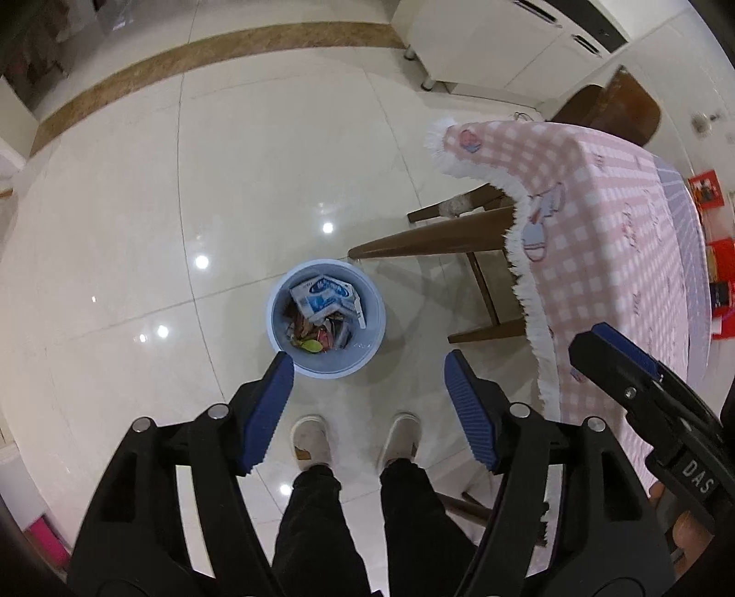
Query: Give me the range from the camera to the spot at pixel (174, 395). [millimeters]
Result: roughly 654mm
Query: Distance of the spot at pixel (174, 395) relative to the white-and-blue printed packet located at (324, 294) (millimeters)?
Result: roughly 568mm
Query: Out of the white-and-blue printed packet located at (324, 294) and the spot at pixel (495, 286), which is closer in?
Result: the white-and-blue printed packet located at (324, 294)
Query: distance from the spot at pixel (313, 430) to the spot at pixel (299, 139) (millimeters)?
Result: roughly 917mm
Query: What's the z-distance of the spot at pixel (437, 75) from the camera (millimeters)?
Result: roughly 948mm
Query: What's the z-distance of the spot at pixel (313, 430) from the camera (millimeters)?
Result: roughly 725mm
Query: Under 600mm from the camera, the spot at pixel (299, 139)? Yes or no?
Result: no
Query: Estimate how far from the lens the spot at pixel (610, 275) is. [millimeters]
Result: roughly 177mm
